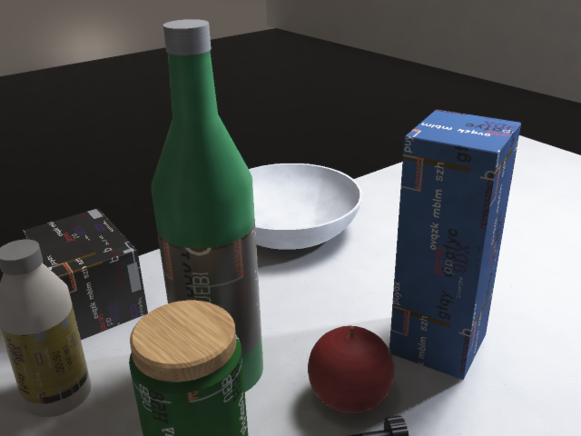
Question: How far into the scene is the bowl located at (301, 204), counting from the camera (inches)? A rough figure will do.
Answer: Approximately 32 inches.

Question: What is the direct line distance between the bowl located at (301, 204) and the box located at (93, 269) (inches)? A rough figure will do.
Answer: Approximately 12 inches.

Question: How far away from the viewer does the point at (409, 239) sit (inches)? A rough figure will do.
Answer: Approximately 20 inches.

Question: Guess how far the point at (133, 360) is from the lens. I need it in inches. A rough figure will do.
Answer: Approximately 16 inches.

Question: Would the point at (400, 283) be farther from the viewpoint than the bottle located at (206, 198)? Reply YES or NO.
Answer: YES.

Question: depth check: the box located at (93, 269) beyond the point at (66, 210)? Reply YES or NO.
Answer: NO.

